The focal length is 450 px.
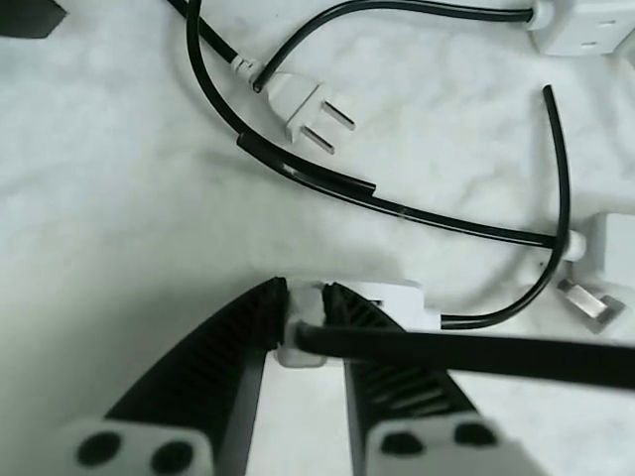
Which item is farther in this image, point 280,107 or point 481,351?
point 280,107

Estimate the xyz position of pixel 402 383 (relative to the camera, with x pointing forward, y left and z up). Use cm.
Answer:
(9.3, -1.5, -3.0)

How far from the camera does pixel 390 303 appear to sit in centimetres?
15.4

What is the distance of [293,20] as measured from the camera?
187mm

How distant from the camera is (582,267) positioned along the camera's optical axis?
0.162 metres

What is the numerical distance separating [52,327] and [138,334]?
28mm

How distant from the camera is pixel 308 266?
0.166m

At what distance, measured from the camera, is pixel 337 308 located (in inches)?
4.92

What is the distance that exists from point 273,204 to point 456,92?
92mm

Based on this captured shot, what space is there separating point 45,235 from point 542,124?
199mm

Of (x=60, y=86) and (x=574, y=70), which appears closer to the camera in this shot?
(x=60, y=86)

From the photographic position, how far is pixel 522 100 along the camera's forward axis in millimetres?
192

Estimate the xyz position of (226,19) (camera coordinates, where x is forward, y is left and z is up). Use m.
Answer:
(0.183, 0.041, 0.089)

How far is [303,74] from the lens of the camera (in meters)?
0.181

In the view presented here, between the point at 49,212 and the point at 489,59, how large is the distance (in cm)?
18.5

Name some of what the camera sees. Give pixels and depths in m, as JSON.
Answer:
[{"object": "white corded block", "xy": [391, 299], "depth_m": 0.154}, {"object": "loose plug", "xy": [303, 109], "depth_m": 0.172}]

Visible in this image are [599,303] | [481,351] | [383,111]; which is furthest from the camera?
[383,111]

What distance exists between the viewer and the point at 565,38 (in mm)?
186
